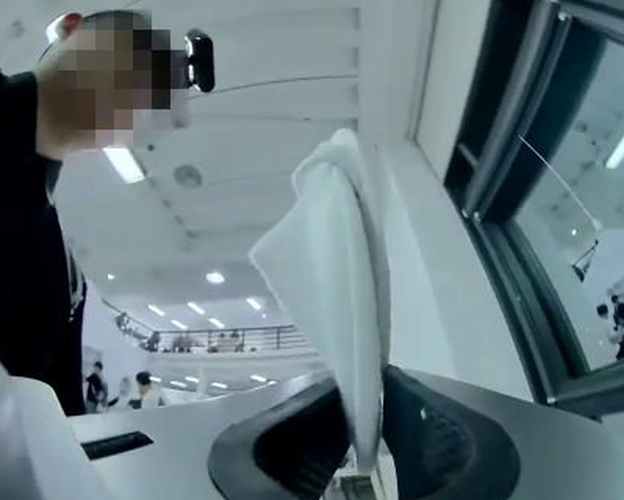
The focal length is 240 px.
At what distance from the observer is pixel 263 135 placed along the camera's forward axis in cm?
166.8

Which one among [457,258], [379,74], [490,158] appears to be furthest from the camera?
[379,74]

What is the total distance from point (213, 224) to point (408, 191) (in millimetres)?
2049

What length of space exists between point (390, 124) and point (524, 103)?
906mm

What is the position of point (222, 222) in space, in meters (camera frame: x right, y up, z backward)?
(-0.918, 0.277, -2.438)

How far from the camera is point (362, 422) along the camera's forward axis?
0.088 m

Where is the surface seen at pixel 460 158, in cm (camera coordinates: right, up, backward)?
(64.8, 42.3, -88.2)

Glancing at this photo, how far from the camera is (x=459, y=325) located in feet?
2.083

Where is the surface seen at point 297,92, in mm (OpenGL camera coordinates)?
(-130, 1021, -1410)

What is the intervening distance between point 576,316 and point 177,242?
3.153m

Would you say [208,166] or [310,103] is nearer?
[310,103]

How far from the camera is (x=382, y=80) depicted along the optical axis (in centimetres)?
106.9

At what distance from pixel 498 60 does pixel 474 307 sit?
0.873 metres

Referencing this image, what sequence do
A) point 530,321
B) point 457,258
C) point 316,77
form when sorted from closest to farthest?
point 530,321 < point 457,258 < point 316,77

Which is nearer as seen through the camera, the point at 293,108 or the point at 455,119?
the point at 455,119

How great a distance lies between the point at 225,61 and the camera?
1240 millimetres

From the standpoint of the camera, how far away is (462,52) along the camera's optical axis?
0.618 meters

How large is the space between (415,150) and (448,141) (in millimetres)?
356

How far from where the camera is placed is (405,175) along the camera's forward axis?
3.599 feet

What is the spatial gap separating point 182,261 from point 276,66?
7.300 ft

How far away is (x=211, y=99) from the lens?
4.694ft

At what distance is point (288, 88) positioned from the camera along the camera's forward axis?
54.57 inches
